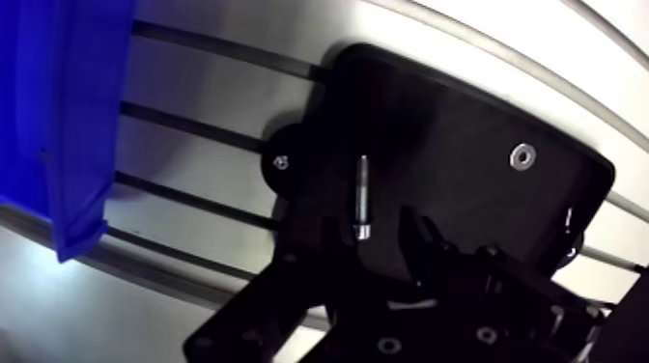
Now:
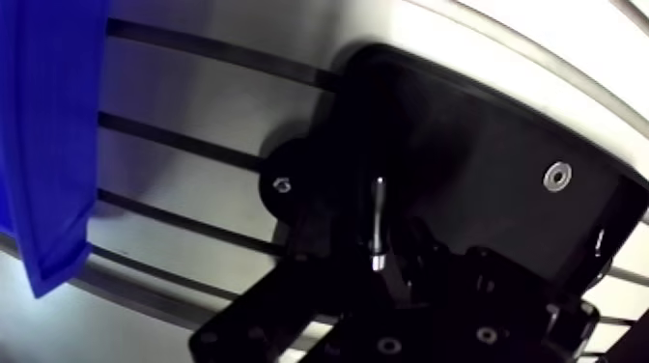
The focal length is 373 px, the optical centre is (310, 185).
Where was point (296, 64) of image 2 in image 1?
[293, 60]
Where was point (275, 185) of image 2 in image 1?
[275, 163]
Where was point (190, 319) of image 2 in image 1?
[195, 294]
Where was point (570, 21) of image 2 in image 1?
[528, 21]
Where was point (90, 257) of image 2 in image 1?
[102, 237]
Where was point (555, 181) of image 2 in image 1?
[521, 160]
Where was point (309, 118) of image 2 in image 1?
[303, 106]
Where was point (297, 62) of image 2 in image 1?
[294, 59]
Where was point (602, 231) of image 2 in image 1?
[570, 209]
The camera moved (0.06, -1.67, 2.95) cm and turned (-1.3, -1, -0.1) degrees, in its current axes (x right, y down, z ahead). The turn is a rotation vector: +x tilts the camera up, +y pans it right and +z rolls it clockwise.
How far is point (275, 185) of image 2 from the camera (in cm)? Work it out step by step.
Same point in image 1: (275, 163)
Lens distortion: small
With the camera's turn undone = (275, 163) rotated by (1.3, 1, 0.1) degrees = (282, 154)
Disparity in y = 154 − 185 = -31 px
Pixels from centre = 154 − 185 = -31 px
Depth = (focal length × move down − pixels from centre × move ahead) ÷ disparity = (373 × (-1.67) − (-31) × 2.95) ÷ (-31) = (-622.91 − (-91.45)) ÷ (-31) = -531.46 ÷ (-31) = 17.1 cm
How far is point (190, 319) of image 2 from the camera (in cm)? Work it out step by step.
Same point in image 1: (195, 294)
Lens distortion: too large to triangulate
Estimated depth ≈ 23.6 cm
